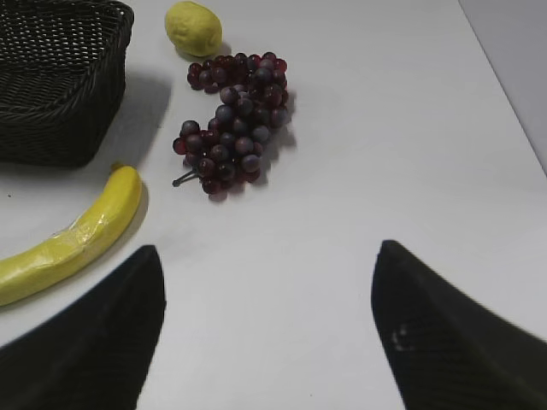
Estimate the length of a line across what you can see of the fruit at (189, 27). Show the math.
Physical size ≈ 7.7 cm
Edges: (165, 17), (221, 41)
Apparent size = sqrt((221 - 165)^2 + (41 - 17)^2) = 61 px
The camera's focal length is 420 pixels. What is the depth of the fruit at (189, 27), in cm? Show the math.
Depth = focal length * physical size / apparent size = 420 * 7.7 / 61 = 53.0 cm
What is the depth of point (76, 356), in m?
0.068
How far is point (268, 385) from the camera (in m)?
0.317
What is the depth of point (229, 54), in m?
0.589
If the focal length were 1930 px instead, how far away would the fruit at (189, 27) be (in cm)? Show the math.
Depth = focal length * physical size / apparent size = 1930 * 7.7 / 61 = 243.6 cm
